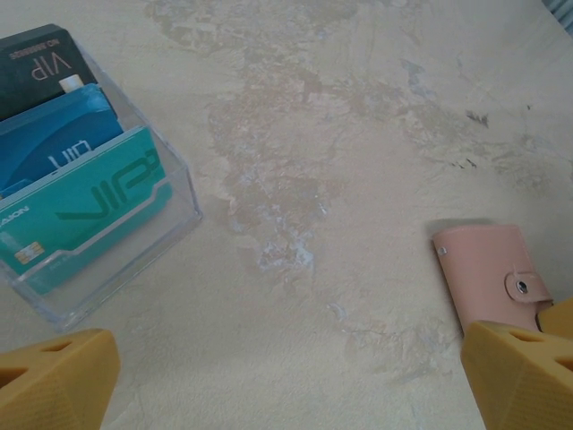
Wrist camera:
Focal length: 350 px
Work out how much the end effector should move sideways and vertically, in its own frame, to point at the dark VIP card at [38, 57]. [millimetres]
The gripper should go 131 millimetres left and 65 millimetres up.
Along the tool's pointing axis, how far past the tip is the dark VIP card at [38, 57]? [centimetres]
About 13.1 centimetres, forward only.
